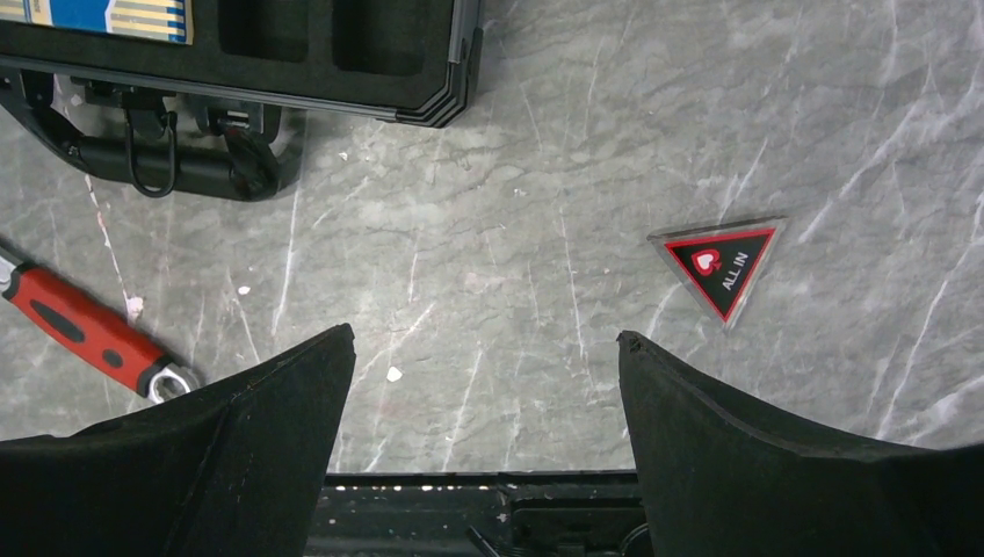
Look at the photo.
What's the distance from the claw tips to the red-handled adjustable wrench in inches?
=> approximately 12.3 in
